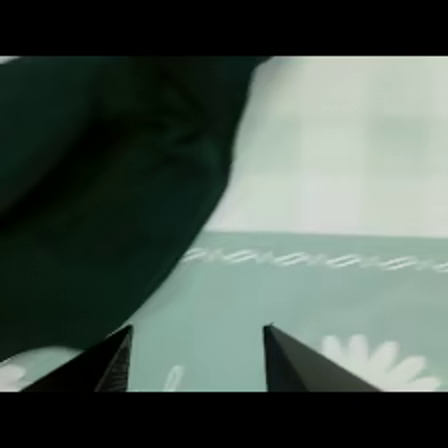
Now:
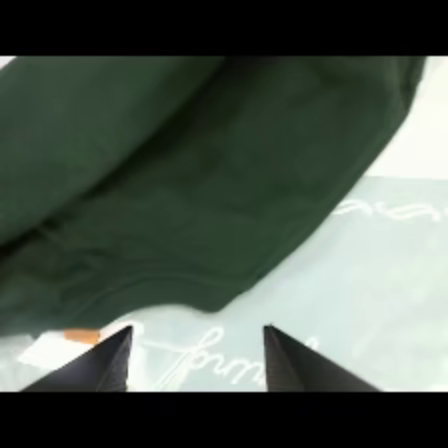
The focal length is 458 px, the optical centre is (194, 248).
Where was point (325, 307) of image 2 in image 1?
[186, 339]
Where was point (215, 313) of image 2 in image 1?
hidden
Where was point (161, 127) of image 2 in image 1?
[33, 194]
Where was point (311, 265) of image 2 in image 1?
[171, 305]
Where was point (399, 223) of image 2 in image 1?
[235, 267]
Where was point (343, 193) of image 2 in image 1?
[191, 245]
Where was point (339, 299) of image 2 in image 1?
[196, 331]
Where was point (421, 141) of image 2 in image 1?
[243, 204]
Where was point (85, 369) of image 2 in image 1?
on the gripper
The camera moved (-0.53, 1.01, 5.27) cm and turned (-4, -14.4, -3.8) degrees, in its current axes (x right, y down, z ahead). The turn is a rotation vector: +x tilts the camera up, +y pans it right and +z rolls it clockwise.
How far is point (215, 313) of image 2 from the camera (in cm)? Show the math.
Match in image 1: hidden, so can't triangulate
Depth ≈ 32.4 cm
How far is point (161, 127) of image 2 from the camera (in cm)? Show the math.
Match in image 1: (33, 194)
Lens distortion: small
With the camera's turn undone = (33, 194) rotated by (4, 14.4, 3.8) degrees = (158, 158)
Disparity in y = 158 - 127 = 31 px
Pixels from centre = 158 - 248 = -90 px
Depth = (focal length · move down - pixels from centre · move ahead) / disparity = (458 · 1.01 - (-90) · 5.27) / 31 = (462.58 - (-474.3)) / 31 = 936.88 / 31 = 30.2 cm
